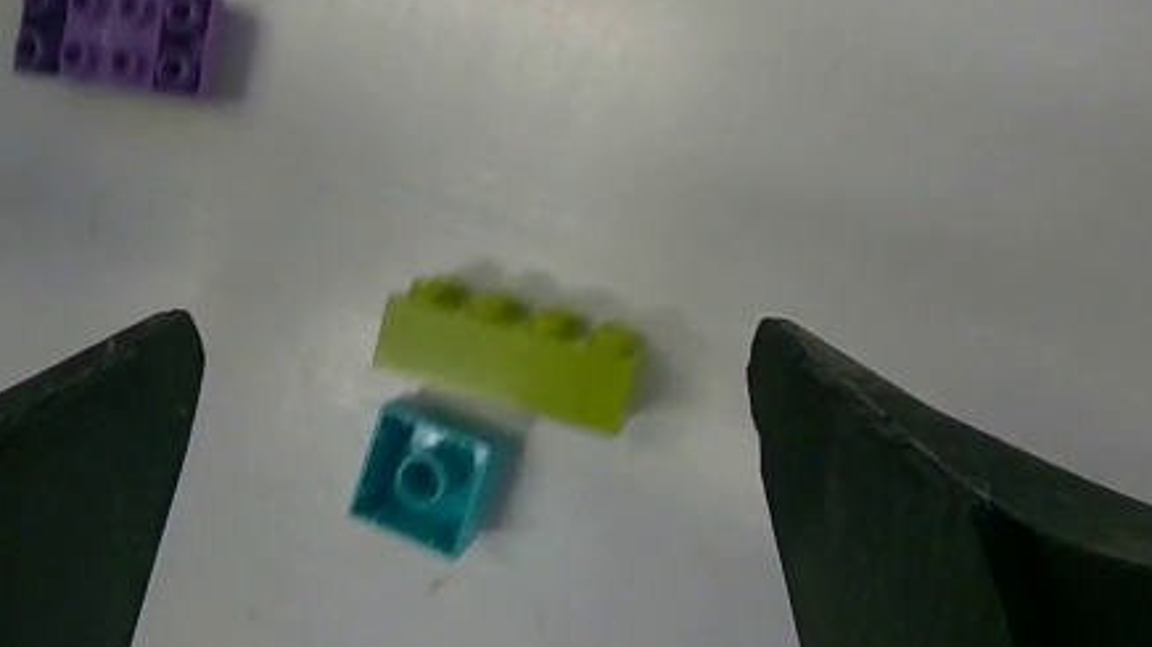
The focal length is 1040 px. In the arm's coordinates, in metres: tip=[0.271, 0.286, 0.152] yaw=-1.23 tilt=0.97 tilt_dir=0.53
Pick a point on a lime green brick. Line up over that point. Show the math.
Lime green brick: pixel (542, 363)
Where the gripper would land: (627, 315)
Gap right in the picture ≈ -0.017 m
Gap up in the picture ≈ -0.011 m
Picture right, in the arm's axes = (cos(yaw), sin(yaw)) = (cos(-1.23), sin(-1.23)) = (0.334, -0.942)
Picture up, in the arm's axes = (-sin(yaw), cos(yaw)) = (0.942, 0.334)
Move = gap right * picture right + gap up * picture up = -0.017 * (0.334, -0.942) + (-0.011) * (0.942, 0.334) = (-0.016, 0.012) m
New position = tip + move = (0.271, 0.286) + (-0.016, 0.012) = (0.255, 0.298) m
Length of the move = sqrt((-0.016)^2 + 0.012^2) = 0.02000 m
Lined up before the move (within 0.02 m)? 0.02000 >= 0.02, so no
